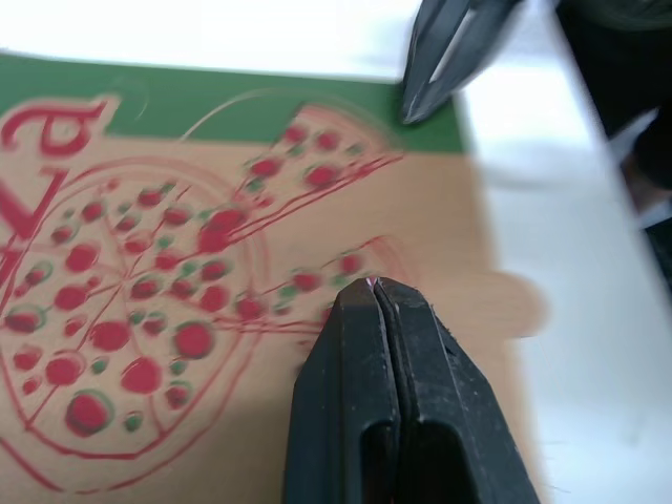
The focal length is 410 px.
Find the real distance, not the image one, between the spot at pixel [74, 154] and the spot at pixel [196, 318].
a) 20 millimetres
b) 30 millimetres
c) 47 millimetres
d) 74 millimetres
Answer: d
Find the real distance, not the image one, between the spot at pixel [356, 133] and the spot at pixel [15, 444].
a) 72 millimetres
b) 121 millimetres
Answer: b
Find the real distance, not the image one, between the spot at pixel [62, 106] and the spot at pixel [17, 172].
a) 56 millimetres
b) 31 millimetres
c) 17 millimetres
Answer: b
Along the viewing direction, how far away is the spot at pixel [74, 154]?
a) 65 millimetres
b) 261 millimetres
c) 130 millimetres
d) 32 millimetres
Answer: c
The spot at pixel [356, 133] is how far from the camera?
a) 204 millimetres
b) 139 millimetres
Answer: b
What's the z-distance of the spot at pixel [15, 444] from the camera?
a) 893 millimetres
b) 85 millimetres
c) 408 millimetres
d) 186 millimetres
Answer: b
